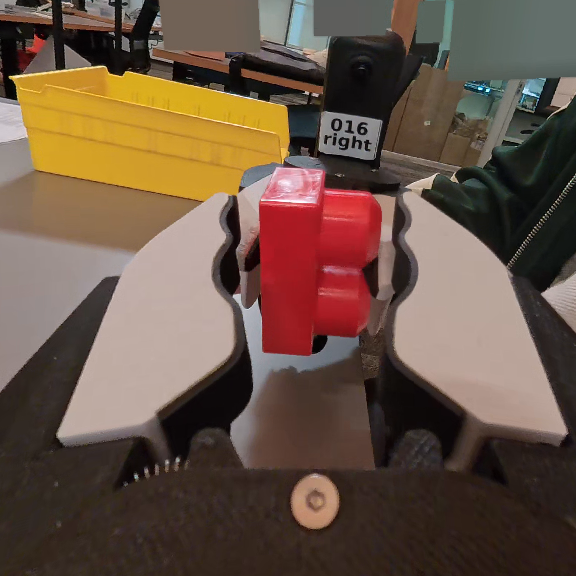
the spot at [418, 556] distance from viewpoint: 5.0 centimetres
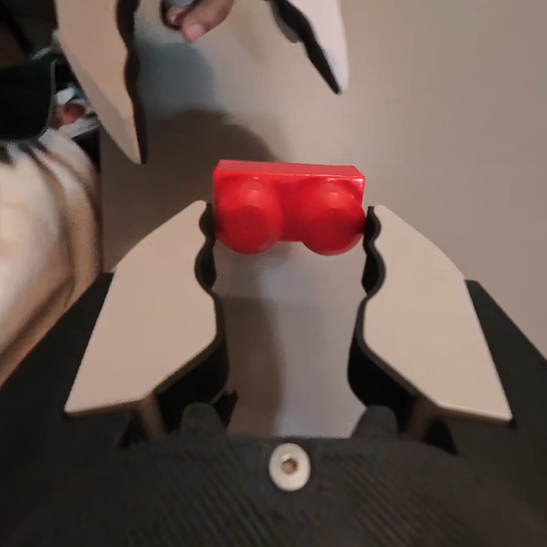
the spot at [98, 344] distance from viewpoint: 7.7 centimetres
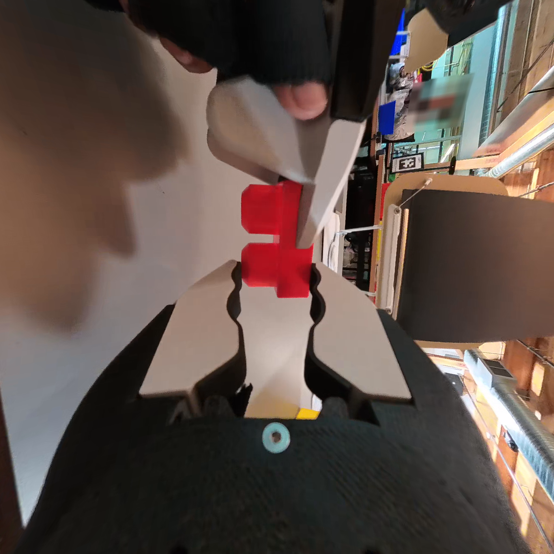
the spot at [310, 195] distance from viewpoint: 10.1 centimetres
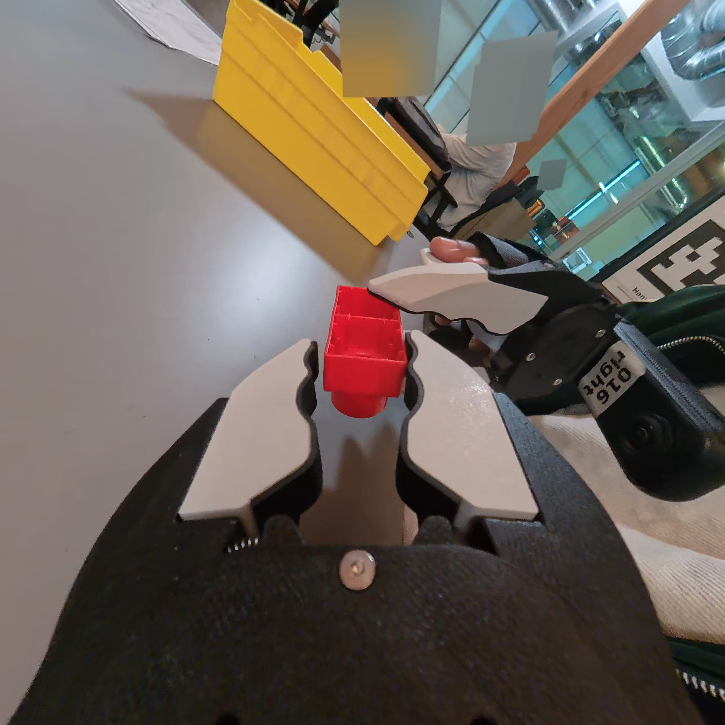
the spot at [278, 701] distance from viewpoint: 3.8 centimetres
